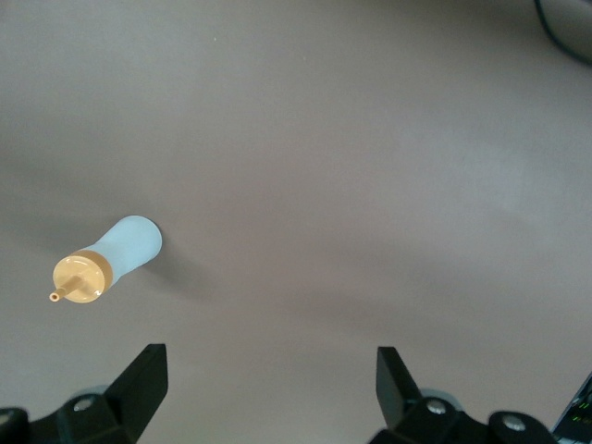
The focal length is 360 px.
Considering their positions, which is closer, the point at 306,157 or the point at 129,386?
the point at 129,386

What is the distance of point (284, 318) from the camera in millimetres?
561

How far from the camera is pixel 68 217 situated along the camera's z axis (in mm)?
513

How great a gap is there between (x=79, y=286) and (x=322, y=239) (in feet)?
1.027

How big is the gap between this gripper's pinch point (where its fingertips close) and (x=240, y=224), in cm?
37.1

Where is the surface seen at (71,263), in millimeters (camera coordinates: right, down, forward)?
(-234, 41, 367)

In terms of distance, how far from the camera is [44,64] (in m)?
0.465

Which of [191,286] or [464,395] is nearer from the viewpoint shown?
[191,286]

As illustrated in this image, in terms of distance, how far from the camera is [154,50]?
1.527 feet

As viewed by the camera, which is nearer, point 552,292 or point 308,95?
point 308,95

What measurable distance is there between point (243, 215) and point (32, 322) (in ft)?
1.222

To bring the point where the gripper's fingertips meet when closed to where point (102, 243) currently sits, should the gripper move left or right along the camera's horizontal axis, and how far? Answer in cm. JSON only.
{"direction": "left", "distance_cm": 21.8}

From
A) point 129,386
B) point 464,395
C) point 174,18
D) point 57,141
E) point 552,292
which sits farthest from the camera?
point 464,395

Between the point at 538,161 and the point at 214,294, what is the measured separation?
0.520 meters

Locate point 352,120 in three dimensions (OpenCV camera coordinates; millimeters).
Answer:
(75, -142, 494)

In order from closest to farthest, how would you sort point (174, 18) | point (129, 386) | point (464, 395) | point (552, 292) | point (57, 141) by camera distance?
1. point (129, 386)
2. point (174, 18)
3. point (57, 141)
4. point (552, 292)
5. point (464, 395)

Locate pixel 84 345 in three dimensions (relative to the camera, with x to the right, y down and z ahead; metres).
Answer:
(-0.339, 0.193, 0.562)

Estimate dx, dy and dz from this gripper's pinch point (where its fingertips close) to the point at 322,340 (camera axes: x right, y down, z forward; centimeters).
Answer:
(4.9, 12.8, 40.9)

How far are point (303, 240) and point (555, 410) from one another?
54.0 centimetres

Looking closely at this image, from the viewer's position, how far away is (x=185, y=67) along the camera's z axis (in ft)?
1.547

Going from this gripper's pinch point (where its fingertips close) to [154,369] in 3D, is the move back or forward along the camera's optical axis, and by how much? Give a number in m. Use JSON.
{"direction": "back", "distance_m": 0.026}

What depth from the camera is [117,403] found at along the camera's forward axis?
0.113m

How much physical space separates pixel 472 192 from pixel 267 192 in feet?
0.983

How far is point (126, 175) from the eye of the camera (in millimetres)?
501

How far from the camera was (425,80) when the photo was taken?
48.5 cm

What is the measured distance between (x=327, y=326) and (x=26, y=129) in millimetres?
516

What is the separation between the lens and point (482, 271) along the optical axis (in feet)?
1.817
